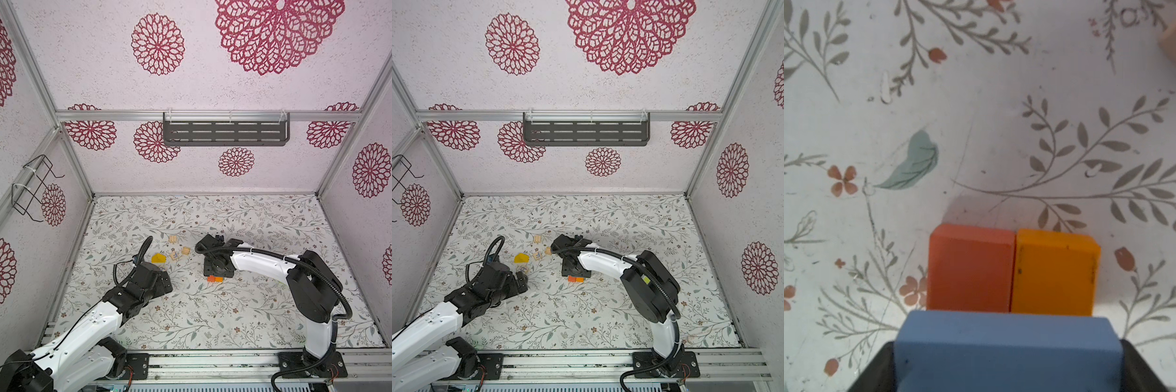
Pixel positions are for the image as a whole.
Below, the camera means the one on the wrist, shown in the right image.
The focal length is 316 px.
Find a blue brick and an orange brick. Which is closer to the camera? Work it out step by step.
Blue brick: at (1009, 378), depth ≈ 8.2 cm
Orange brick: at (1055, 273), depth ≈ 10.7 cm
Compare the depths: 8.2 < 10.7
Answer: blue brick
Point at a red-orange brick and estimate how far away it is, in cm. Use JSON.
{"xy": [969, 268], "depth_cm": 10.8}
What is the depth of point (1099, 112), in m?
0.114
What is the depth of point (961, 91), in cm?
11.6
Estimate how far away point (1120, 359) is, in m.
0.083
